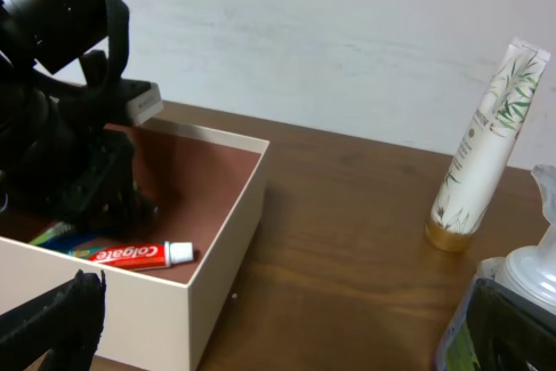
the bottle at x=542, y=273 horizontal side vs hand	right
forward gap from the jaw tips along the tool axis to the bottle at x=542, y=273	75 mm
